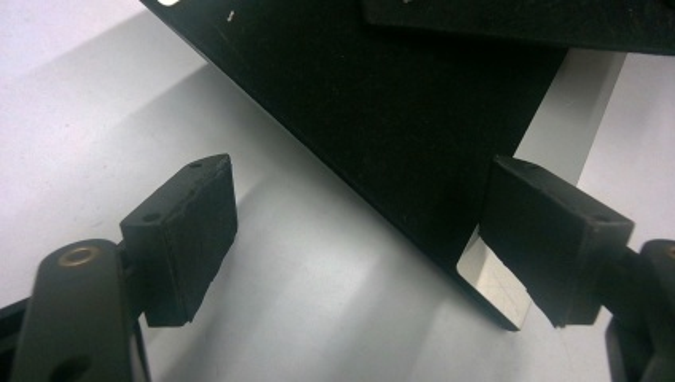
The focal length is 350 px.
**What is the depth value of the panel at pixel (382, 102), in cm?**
11.9 cm.

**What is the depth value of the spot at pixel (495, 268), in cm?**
11.3 cm.

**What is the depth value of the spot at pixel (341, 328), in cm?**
9.5 cm.

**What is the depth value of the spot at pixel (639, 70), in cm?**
18.6 cm.

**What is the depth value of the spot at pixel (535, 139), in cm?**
14.4 cm.

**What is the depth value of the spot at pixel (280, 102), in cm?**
11.0 cm.

